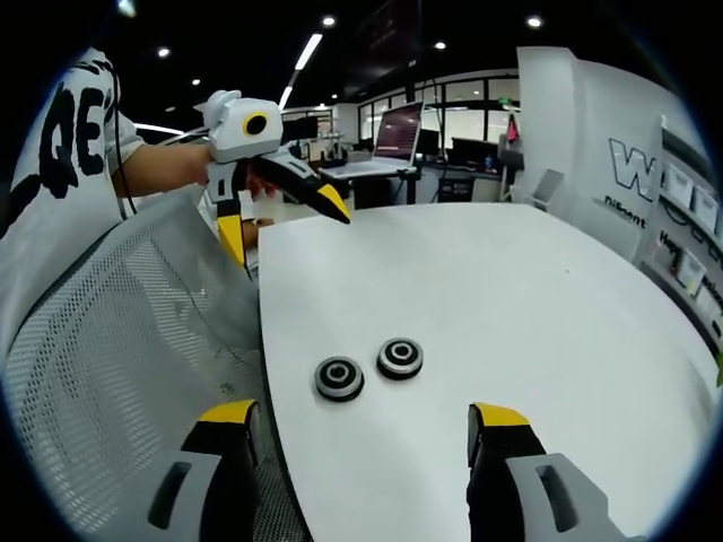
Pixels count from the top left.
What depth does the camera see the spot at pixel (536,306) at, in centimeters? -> About 29.3 centimeters.
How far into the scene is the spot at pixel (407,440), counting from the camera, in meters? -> About 0.162 meters.
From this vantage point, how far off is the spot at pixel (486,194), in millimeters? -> About 2005 millimeters.
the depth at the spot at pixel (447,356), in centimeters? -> About 23.4 centimeters.
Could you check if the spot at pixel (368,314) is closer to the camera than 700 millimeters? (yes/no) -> Yes.
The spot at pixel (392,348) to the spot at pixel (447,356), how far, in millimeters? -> About 65 millimeters.
